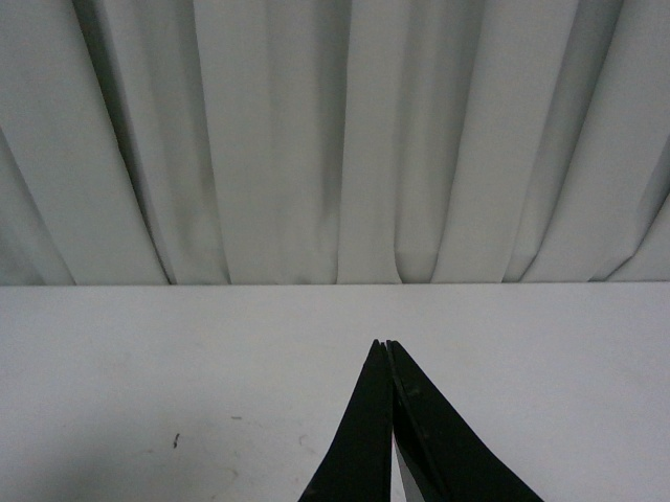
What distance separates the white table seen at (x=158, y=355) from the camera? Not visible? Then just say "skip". About 0.473 m from the camera.
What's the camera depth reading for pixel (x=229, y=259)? That's 0.552 m.
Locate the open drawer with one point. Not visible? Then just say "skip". skip
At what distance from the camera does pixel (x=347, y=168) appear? 0.457 m or so.
